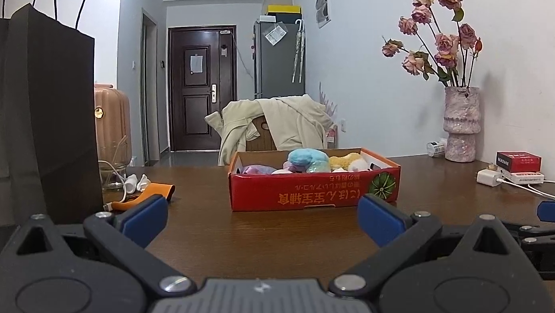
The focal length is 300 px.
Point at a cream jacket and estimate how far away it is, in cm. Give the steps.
Position in the image: (273, 122)
Endpoints: (218, 134), (330, 117)
Size in the image = √((330 - 218)² + (134 - 117)²) = 113 px
Actual size ≈ 53.8 cm
Depth = focal length × actual size / size in the image = 300 × 53.8 / 113 = 142.8 cm
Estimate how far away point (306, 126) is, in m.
1.405
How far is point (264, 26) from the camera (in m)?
3.248
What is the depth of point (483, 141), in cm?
79.4
